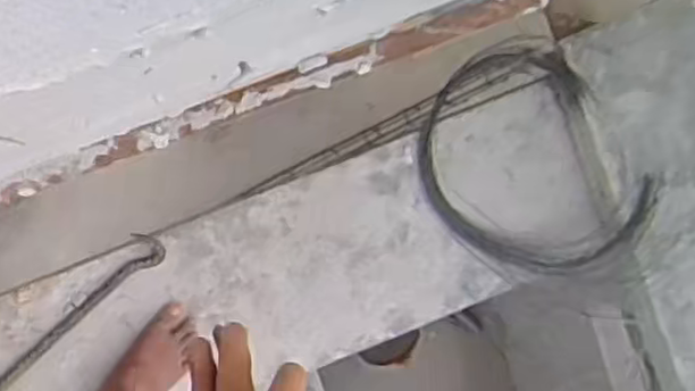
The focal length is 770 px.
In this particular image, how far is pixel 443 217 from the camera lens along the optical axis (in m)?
1.379

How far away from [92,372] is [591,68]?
961 millimetres

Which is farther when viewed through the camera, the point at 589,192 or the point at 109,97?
the point at 589,192

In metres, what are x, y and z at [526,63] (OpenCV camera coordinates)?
(0.285, -0.219, 1.401)

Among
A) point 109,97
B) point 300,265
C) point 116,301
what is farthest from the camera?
point 300,265

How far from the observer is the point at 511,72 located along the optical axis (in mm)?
1358

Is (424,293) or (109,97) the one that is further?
(424,293)

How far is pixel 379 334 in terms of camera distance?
4.481 feet

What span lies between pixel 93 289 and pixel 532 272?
740 millimetres

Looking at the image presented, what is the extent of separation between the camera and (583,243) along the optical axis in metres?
1.424

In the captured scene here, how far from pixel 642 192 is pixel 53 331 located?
1005 mm

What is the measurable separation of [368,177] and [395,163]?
53 mm

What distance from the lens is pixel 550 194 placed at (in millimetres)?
1413

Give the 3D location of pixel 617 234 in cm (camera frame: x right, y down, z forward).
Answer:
(44.2, 7.0, 145.3)

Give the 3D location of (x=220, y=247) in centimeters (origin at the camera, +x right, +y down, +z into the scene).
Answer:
(-21.3, 8.8, 127.0)

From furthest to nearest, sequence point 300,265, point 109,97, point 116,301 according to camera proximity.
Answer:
point 300,265
point 116,301
point 109,97

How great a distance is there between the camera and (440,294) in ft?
4.603

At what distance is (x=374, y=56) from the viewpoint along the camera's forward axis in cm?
111.8

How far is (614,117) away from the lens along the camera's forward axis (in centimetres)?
140.8

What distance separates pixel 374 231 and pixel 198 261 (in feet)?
0.996

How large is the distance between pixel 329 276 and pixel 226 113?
399mm

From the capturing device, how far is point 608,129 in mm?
1417
